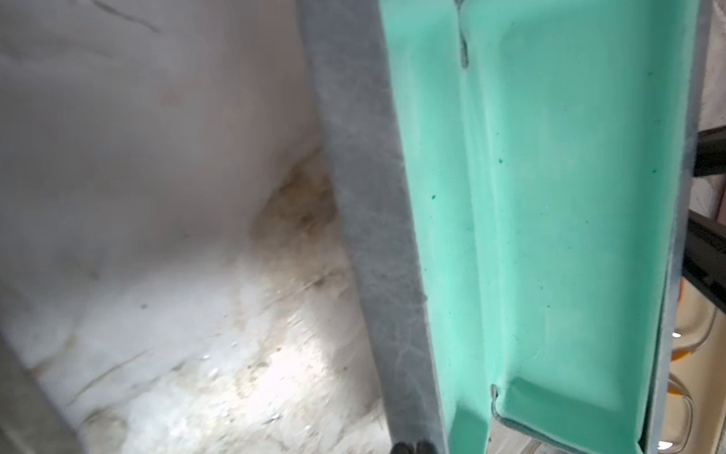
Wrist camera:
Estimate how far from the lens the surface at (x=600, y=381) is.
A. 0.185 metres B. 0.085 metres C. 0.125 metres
C
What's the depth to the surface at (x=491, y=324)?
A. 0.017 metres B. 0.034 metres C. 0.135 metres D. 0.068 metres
C
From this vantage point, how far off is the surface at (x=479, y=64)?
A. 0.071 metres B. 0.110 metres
B
